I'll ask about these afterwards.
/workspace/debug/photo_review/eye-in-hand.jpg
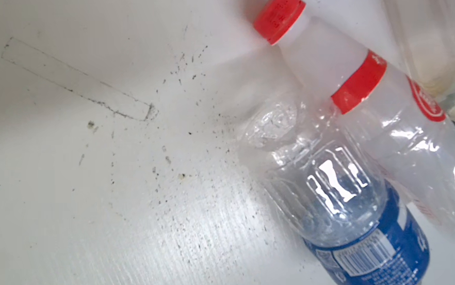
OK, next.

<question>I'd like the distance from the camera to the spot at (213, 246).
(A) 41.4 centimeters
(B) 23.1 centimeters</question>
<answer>B</answer>
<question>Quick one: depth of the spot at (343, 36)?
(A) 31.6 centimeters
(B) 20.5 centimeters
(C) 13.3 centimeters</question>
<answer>B</answer>
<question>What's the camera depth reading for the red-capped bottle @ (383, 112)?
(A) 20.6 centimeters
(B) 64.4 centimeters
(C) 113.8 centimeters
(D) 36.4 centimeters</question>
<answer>A</answer>
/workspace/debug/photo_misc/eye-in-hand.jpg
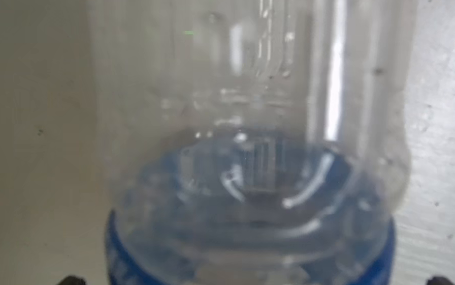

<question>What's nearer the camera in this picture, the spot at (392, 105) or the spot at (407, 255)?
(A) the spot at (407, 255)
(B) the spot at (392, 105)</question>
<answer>B</answer>
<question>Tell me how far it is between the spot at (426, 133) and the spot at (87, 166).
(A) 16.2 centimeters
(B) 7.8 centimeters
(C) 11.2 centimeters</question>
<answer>C</answer>
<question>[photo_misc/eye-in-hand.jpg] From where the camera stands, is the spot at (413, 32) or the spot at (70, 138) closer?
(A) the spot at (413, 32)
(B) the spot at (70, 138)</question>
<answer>A</answer>
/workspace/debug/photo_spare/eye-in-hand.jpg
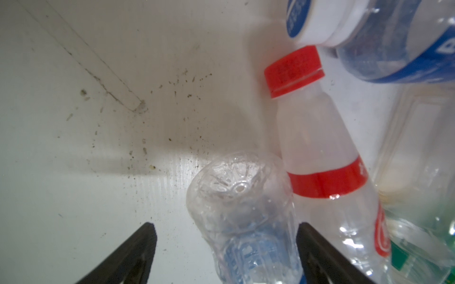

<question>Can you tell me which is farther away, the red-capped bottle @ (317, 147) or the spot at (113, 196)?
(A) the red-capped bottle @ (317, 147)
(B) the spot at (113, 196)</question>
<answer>B</answer>
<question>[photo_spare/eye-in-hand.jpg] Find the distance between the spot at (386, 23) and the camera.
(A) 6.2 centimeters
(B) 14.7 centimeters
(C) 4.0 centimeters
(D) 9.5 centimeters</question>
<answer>A</answer>
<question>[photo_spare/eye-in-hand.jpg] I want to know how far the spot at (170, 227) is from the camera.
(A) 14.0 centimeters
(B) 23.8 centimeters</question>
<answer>A</answer>
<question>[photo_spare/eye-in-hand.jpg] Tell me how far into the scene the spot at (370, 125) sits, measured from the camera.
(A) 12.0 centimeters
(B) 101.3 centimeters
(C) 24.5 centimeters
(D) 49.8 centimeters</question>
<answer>A</answer>
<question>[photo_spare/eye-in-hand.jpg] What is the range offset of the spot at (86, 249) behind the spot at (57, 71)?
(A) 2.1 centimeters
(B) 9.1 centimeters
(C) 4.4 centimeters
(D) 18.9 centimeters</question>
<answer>C</answer>
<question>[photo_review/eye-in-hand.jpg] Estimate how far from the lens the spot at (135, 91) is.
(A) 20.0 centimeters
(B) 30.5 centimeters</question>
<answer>A</answer>
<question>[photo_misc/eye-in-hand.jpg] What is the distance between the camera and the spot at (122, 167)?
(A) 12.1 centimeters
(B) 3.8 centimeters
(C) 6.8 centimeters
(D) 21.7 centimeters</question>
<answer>A</answer>
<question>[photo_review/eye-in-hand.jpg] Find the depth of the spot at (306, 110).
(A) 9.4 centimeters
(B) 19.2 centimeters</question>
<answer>B</answer>
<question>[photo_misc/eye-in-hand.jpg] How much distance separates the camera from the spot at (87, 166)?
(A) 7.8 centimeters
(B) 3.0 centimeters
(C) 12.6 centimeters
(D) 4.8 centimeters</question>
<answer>C</answer>
